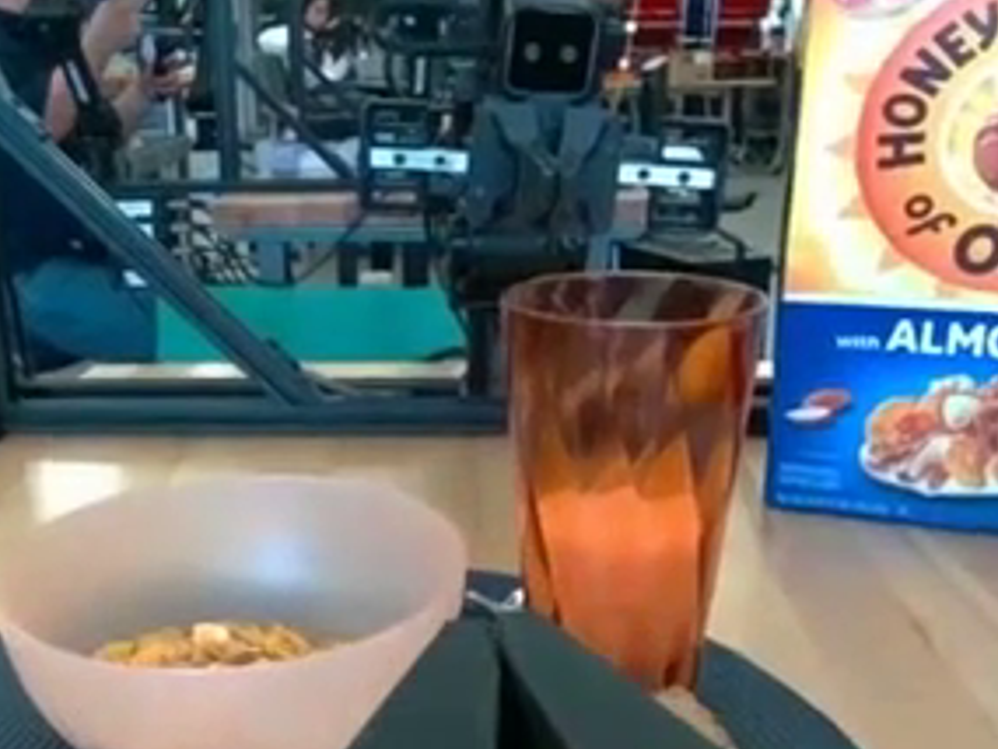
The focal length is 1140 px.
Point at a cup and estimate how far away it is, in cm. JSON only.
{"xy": [628, 341], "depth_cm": 35.9}
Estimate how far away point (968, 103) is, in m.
0.53
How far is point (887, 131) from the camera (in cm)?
54.7
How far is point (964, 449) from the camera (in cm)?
57.8
